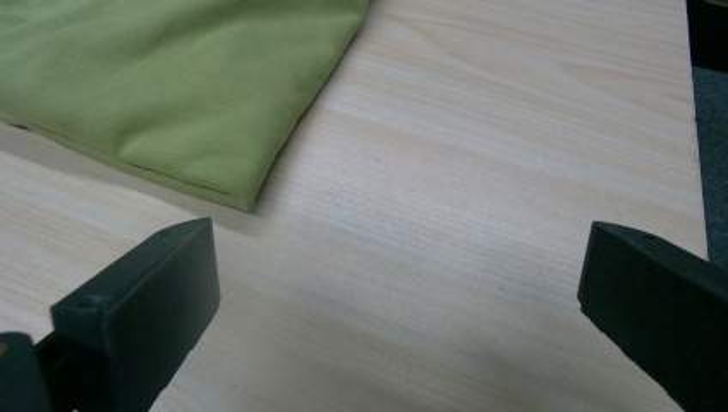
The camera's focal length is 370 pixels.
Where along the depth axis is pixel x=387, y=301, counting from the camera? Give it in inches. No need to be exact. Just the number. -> 5
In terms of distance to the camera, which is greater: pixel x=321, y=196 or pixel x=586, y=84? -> pixel x=586, y=84
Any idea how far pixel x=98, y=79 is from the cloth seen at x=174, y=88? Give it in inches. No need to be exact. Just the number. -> 1
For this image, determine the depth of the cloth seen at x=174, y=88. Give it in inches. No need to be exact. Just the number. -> 5
